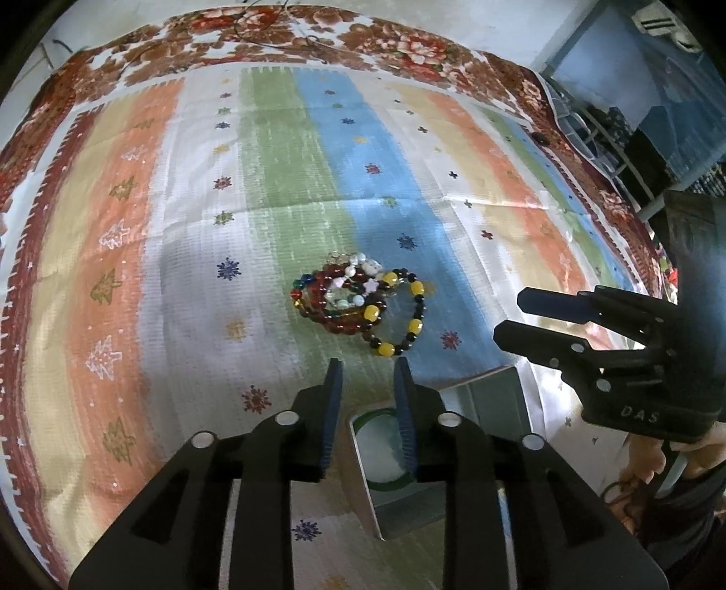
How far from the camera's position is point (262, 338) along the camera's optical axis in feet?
0.715

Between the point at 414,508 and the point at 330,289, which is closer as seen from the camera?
the point at 414,508

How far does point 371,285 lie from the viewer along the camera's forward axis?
26.1 cm

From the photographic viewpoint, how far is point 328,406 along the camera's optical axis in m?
0.089

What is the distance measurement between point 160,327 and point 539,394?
39.9 centimetres

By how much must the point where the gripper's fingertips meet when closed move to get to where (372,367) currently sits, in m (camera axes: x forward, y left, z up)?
(0.110, -0.004, -0.024)

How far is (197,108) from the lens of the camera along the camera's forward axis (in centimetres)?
29.6

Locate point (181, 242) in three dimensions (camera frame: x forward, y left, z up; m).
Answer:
(0.222, 0.180, 0.056)

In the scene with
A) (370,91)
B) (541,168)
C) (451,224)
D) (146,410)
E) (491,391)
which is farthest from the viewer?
(541,168)

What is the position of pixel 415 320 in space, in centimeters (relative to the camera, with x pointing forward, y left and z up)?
(26.5, -4.6, -2.0)

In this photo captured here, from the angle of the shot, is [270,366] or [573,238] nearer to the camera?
[270,366]

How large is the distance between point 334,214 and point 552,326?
12.86 inches

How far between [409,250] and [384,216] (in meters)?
0.050

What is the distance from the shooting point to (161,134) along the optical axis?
25.9 centimetres

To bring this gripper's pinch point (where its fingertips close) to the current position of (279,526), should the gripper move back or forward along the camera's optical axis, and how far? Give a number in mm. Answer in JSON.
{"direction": "back", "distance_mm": 89}

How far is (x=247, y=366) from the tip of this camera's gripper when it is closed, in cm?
12.2

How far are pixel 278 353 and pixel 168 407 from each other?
10.5 cm

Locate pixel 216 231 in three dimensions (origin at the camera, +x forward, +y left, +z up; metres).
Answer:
(0.238, 0.148, 0.067)

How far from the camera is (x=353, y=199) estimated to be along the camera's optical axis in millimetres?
307

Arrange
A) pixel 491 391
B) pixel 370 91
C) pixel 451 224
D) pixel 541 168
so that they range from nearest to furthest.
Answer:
pixel 491 391
pixel 451 224
pixel 370 91
pixel 541 168

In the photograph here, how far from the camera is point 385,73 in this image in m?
0.521

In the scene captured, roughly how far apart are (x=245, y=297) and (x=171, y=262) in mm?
85

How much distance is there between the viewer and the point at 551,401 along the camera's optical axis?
27.9 cm

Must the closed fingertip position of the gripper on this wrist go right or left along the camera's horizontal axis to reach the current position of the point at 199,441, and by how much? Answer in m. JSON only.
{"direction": "left", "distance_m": 0.050}

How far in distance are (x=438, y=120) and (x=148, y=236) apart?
1.783ft

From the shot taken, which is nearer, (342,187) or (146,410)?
(146,410)

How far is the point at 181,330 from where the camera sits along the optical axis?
19.3cm
